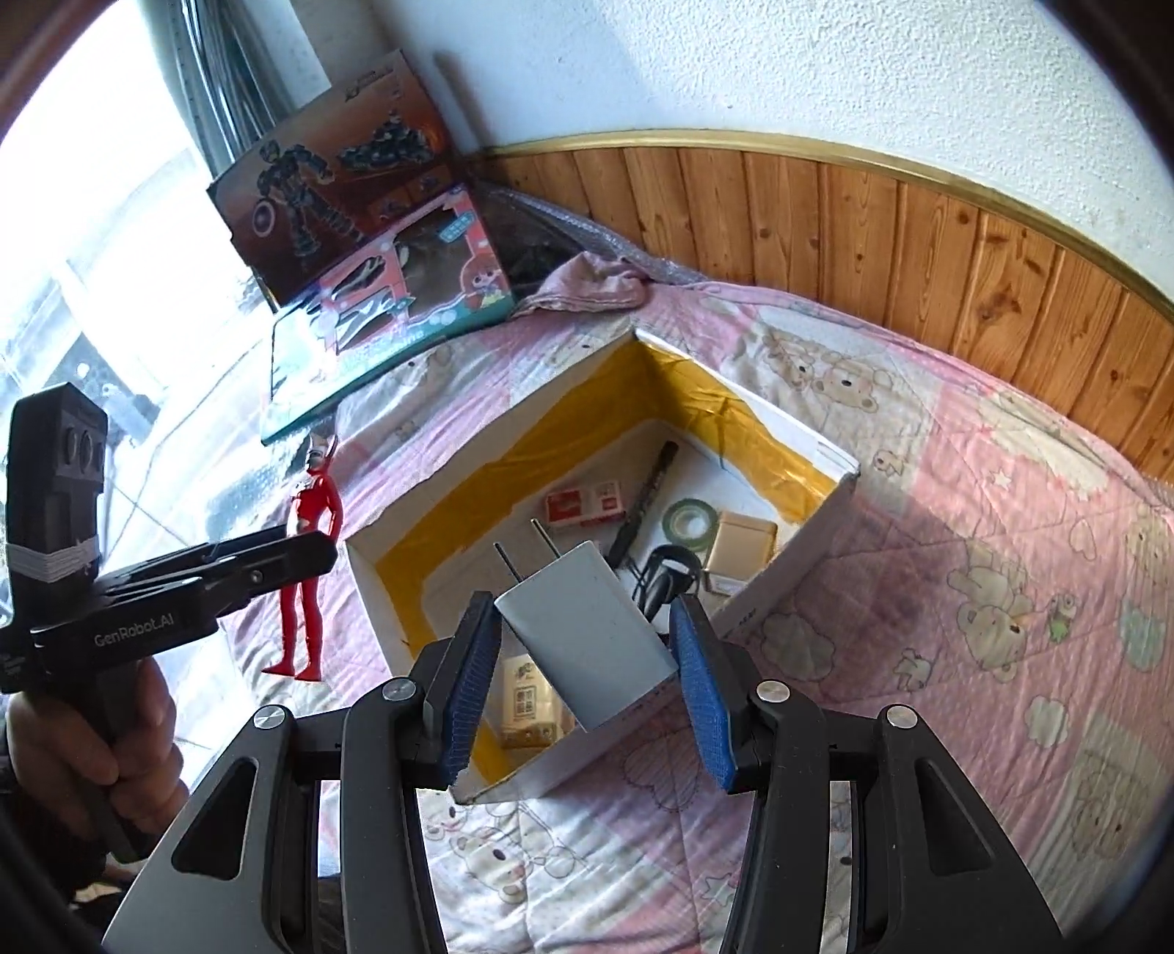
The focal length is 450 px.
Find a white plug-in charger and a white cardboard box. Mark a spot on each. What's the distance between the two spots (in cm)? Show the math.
White plug-in charger: pixel (572, 614), depth ≈ 10.9 cm
White cardboard box: pixel (601, 422), depth ≈ 41.9 cm
Offset in the image plane ≈ 9.4 cm
Depth offset = 41.9 − 10.9 = 31.0 cm
Total distance = √(offset in the image plane² + depth offset²) = √(9.4² + 31.0²) = 32.4 cm
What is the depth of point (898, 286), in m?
0.379
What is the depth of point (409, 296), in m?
0.617
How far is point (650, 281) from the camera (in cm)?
63.0
